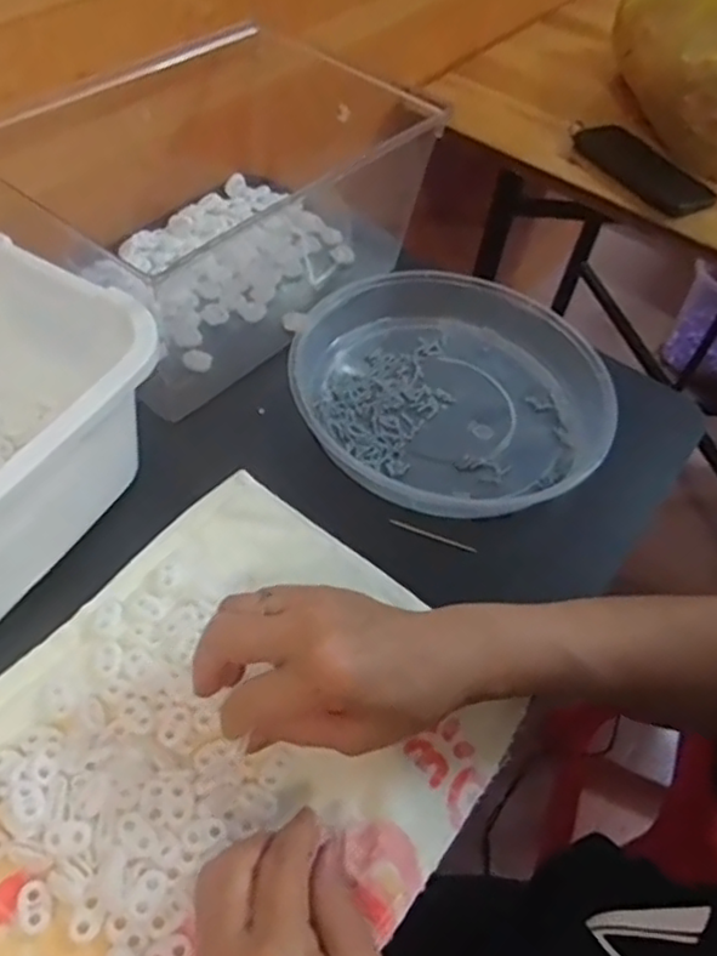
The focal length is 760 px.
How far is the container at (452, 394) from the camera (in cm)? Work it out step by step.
Edges: (291, 392), (616, 392)
Actual span: about 24.5 cm
Span in pixels = 616 - 291 = 325 px
Depth = focal length * actual span / span in pixels = 760 * 24.5 / 325 = 57.3 cm
